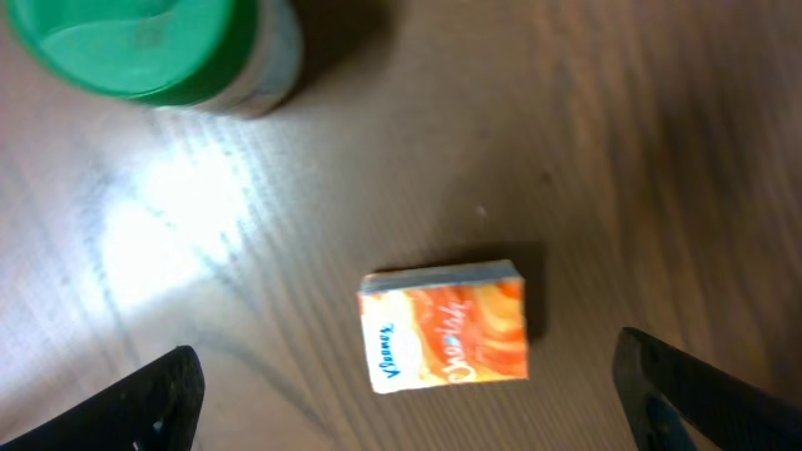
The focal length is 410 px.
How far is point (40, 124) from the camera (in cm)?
20.1
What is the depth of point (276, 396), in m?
0.225
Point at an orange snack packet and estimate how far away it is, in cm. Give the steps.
Pixel: (444, 331)
Endpoints: (364, 335), (522, 318)
Apparent span = √((522 − 364)² + (335 − 318)²) = 159 px
Actual span ≈ 7.0 cm
Distance = focal length × actual span / apparent span = 410 × 7.0 / 159 = 18.1 cm
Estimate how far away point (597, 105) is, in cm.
19.4
